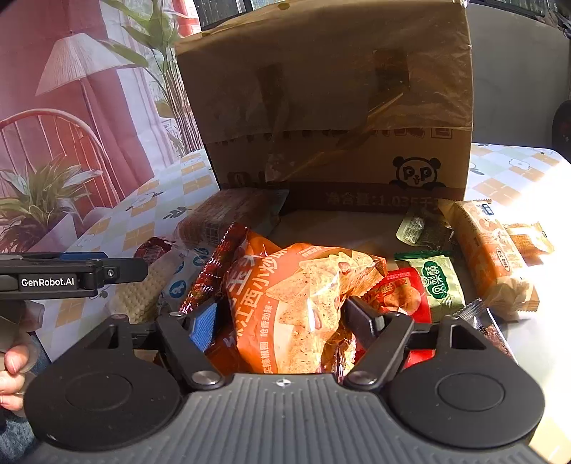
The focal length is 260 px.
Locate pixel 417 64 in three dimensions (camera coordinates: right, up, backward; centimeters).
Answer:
(10.8, 13.8, -16.2)

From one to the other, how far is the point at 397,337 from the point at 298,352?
0.042m

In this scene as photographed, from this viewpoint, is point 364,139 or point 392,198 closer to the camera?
point 364,139

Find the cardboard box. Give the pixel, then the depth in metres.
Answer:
(332, 104), 0.212 metres

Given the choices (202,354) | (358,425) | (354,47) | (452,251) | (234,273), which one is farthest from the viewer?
(452,251)

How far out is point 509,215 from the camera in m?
0.213

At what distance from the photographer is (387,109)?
0.631 ft

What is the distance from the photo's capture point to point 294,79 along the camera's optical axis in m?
0.211

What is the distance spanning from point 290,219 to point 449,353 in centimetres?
25.0

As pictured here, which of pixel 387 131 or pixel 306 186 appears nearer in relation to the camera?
pixel 387 131

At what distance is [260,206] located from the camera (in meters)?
0.268

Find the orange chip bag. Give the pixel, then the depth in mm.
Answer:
(303, 286), 118 mm

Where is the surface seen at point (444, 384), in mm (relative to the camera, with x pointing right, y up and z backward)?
(38, -35, -47)

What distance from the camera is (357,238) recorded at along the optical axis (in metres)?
0.249

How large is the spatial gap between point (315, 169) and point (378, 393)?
0.237 metres

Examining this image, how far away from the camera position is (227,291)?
12.6cm

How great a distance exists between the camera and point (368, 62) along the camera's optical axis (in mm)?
178

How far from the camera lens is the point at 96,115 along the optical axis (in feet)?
1.457

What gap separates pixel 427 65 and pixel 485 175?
0.696 feet
